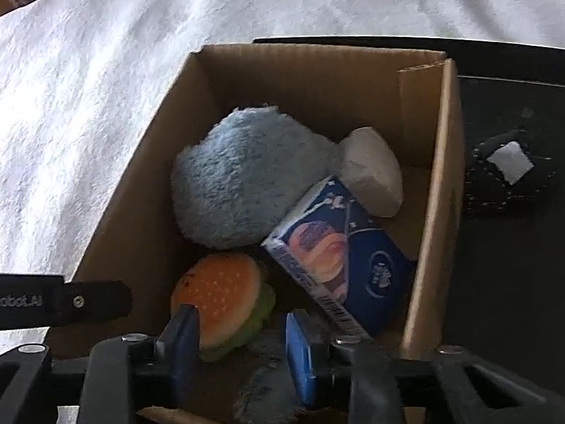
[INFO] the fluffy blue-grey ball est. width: 5.6 centimeters.
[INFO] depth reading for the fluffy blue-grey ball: 22.6 centimeters.
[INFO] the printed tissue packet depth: 21.9 centimeters.
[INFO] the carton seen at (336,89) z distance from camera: 25.6 centimeters.
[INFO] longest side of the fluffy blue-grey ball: 8.3 centimeters.
